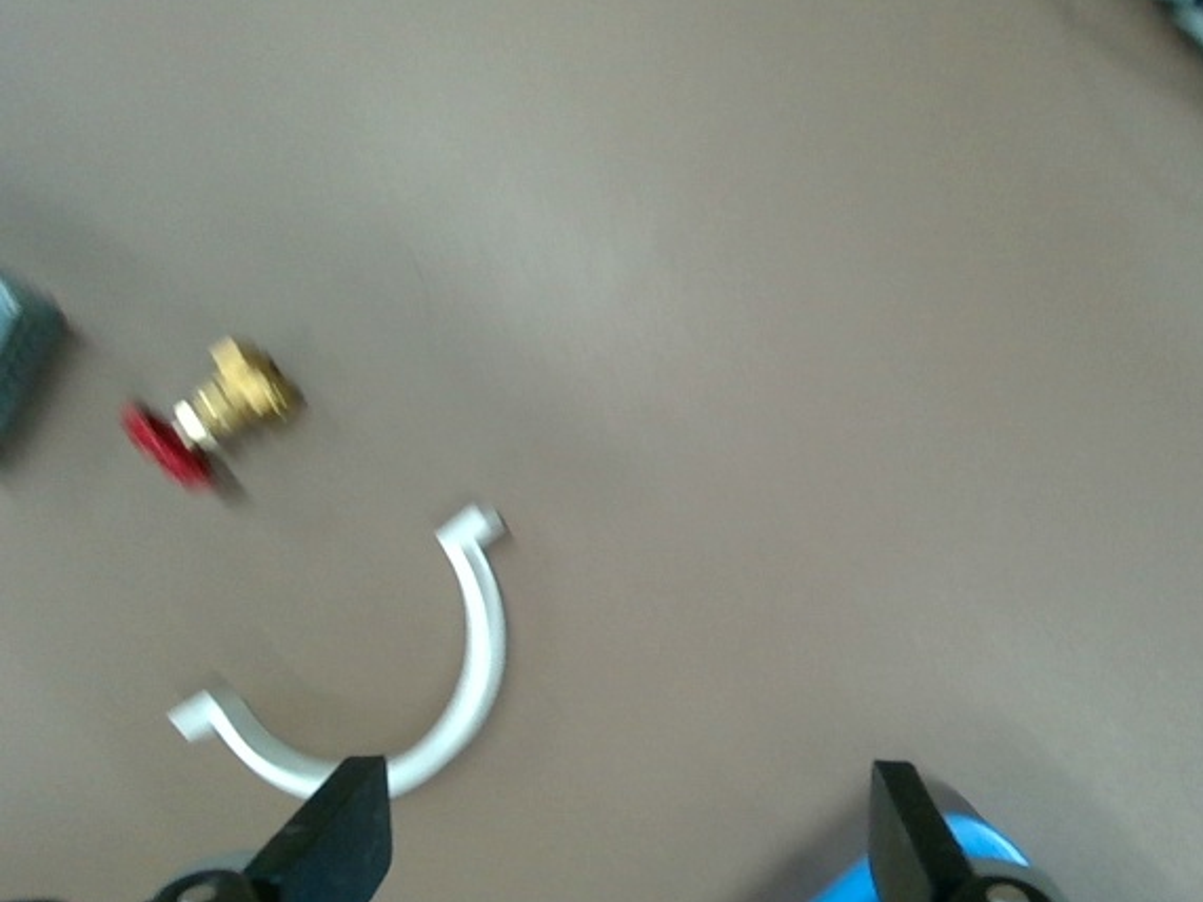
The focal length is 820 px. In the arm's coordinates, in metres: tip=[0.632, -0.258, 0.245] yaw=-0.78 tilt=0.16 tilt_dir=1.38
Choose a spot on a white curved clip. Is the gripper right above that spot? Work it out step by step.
White curved clip: pixel (218, 709)
Spot straight below the gripper: (706, 639)
Gap right in the image ~ -0.251 m
Gap up in the image ~ -0.030 m
Image right, in the arm's axes = (cos(yaw), sin(yaw)) = (cos(-0.78), sin(-0.78)) = (0.711, -0.703)
Image up, in the arm's axes = (-sin(yaw), cos(yaw)) = (0.703, 0.711)
Move = gap right * image right + gap up * image up = -0.251 * (0.711, -0.703) + (-0.030) * (0.703, 0.711) = (-0.200, 0.155) m
New position = tip + move = (0.632, -0.258) + (-0.200, 0.155) = (0.432, -0.103) m
Length of the move = sqrt((-0.200)**2 + 0.155**2) = 0.253 m
Lined up (within 0.02 m)? 0.253 >= 0.02, so no
